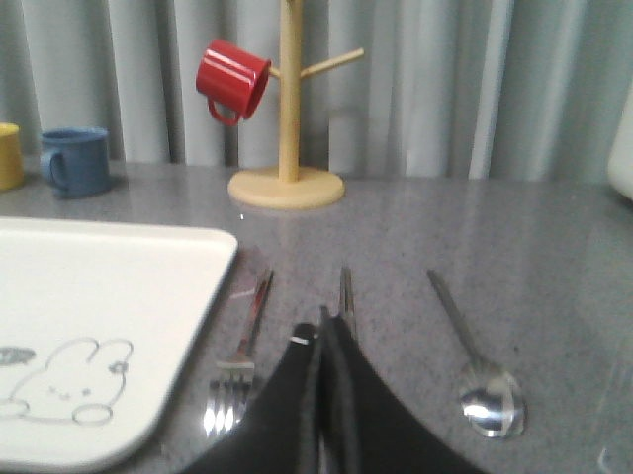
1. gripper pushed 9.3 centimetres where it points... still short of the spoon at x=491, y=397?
Yes.
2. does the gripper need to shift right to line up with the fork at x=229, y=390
No.
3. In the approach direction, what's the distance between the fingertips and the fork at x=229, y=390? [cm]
Roughly 13.1 centimetres.
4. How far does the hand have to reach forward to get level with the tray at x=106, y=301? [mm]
Roughly 221 millimetres.
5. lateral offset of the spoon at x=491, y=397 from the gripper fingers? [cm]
9.7 centimetres right.
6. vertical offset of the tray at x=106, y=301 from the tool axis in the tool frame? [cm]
10.9 centimetres down.
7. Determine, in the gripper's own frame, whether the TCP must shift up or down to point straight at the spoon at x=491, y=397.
Down.
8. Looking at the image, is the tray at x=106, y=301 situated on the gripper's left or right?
Left.
